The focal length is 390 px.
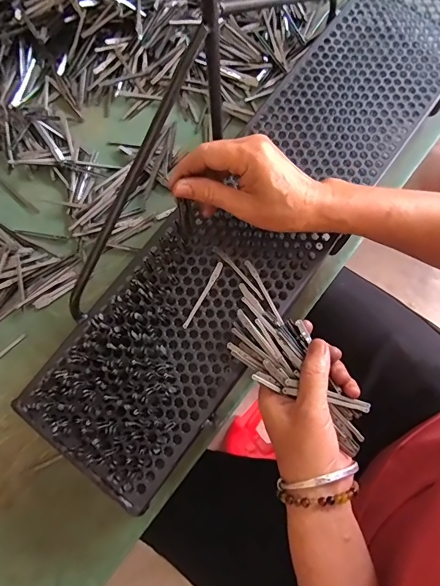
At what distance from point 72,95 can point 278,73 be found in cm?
25.4

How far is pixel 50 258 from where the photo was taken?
0.44 m

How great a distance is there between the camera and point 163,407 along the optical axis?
0.34 meters

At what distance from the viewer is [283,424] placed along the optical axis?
0.999ft

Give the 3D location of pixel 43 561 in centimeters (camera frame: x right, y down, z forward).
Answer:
(-16.4, 25.0, 38.3)

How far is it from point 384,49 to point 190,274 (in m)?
0.32

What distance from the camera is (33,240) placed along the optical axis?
44.4 centimetres

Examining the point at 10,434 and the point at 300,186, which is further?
the point at 10,434

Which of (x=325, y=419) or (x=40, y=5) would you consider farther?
(x=40, y=5)

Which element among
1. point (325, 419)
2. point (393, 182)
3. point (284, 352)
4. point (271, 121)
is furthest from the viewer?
point (393, 182)

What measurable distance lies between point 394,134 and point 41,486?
493mm

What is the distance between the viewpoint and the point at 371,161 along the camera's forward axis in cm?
37.8

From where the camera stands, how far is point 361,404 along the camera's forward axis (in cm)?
30.3

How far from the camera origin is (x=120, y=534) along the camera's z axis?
388mm

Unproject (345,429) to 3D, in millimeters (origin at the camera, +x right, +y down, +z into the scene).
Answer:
(100, 107, 311)

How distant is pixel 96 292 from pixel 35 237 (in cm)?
9.6

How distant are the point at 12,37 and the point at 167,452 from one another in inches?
19.81

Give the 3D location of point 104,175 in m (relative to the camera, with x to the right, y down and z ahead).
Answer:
(-0.133, -0.137, 0.454)

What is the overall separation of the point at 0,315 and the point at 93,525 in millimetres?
231

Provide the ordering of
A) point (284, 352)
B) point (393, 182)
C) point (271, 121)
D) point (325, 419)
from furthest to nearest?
point (393, 182) → point (271, 121) → point (284, 352) → point (325, 419)

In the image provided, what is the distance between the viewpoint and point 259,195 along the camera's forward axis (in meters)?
0.30

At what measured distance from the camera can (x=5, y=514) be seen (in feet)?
1.28

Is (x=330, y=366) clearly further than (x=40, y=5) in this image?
No
